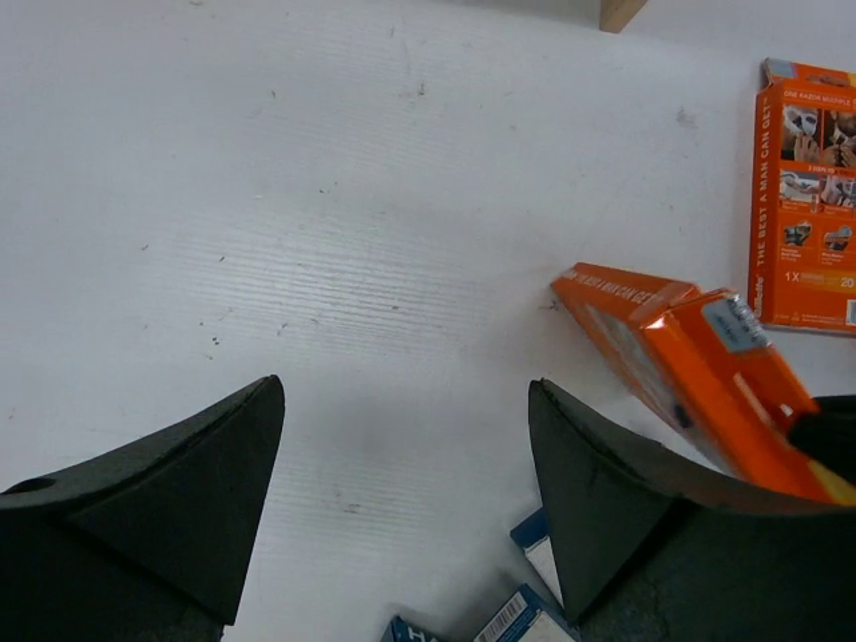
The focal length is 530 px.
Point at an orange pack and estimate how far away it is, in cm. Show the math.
Pixel: (804, 201)
Opposite edges: (802, 64), (802, 327)
Apparent size = 327 - 64 = 263 px
Real size ≈ 19.6 cm
Distance from the camera = focal length × real size / apparent size = 530 × 19.6 / 263 = 39.5 cm
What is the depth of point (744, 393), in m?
0.180
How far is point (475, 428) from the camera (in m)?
0.347
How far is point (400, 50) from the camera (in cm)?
34.8
